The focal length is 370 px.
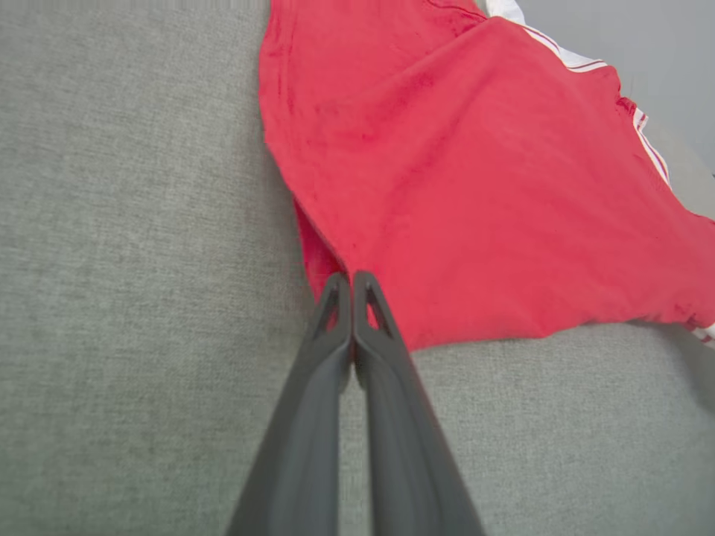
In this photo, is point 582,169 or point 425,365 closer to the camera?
point 425,365

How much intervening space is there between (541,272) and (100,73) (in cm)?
24.1

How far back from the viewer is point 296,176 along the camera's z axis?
155 mm

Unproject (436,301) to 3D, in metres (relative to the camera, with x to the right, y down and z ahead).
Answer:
(0.037, 0.016, 0.170)

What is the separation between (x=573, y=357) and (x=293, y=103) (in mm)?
207

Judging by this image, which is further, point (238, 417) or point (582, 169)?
point (582, 169)

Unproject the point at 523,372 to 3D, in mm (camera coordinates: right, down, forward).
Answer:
(86, 54, 188)

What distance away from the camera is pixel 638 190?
29.5cm

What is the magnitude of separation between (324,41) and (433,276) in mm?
156

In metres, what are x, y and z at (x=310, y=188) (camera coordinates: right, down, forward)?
(-0.020, -0.034, 0.157)

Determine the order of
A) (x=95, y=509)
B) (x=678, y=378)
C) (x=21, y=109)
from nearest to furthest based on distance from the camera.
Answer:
(x=95, y=509)
(x=21, y=109)
(x=678, y=378)

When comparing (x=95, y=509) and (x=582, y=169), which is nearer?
(x=95, y=509)

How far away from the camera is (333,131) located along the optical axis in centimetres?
18.5

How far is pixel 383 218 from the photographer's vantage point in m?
0.17

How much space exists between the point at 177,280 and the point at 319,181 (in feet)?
0.24

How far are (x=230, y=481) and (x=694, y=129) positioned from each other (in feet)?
4.05

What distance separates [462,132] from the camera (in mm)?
230

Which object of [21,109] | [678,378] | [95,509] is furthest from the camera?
[678,378]

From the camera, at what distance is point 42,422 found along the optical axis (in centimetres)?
11.0

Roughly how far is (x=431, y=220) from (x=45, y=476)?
0.18 m

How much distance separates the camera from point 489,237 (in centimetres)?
20.5

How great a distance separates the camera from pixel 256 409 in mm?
134

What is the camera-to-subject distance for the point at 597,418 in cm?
20.0
